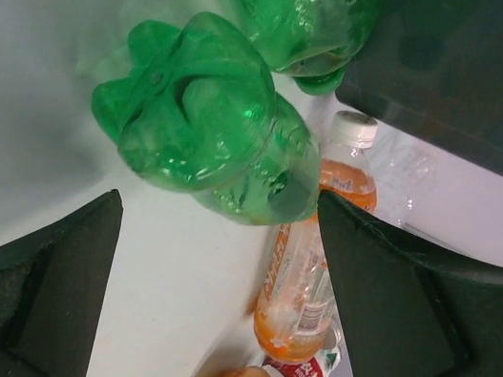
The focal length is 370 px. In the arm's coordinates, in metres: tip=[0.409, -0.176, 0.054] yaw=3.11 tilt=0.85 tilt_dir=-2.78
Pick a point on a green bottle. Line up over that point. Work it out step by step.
Green bottle: at (198, 121)
Going straight down, the gripper lands at: (217, 195)
Error right in the image ≈ -0.016 m
Error up in the image ≈ 0.044 m
Image right, in the arm's axes = (cos(yaw), sin(yaw)) = (cos(3.11), sin(3.11)) = (-1.000, 0.032)
Image up, in the arm's axes = (-sin(yaw), cos(yaw)) = (-0.032, -1.000)
Move = error right * image right + error up * image up = -0.016 * (-1.000, 0.032) + 0.044 * (-0.032, -1.000) = (0.015, -0.045) m
Target = tip + move = (0.409, -0.176) + (0.015, -0.045) = (0.424, -0.221) m
Distance to move = sqrt(0.015^2 + (-0.045)^2) = 0.047 m
Lined up already (within 0.02 m)? 0.047 >= 0.02, so no
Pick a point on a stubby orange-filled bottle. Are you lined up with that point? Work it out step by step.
Stubby orange-filled bottle: at (346, 171)
Going straight down, the gripper lands at: (217, 195)
Error right in the image ≈ 0.131 m
Error up in the image ≈ -0.061 m (as if seen from straight overhead; perspective puts the point's pixel above the landing spot)
Image right, in the arm's axes = (cos(yaw), sin(yaw)) = (cos(3.11), sin(3.11)) = (-1.000, 0.032)
Image up, in the arm's axes = (-sin(yaw), cos(yaw)) = (-0.032, -1.000)
Move = error right * image right + error up * image up = 0.131 * (-1.000, 0.032) + (-0.061) * (-0.032, -1.000) = (-0.129, 0.065) m
Target = tip + move = (0.409, -0.176) + (-0.129, 0.065) = (0.280, -0.111) m
Distance to move = sqrt((-0.129)^2 + 0.065^2) = 0.144 m
Lined up (within 0.02 m)? 0.144 >= 0.02, so no
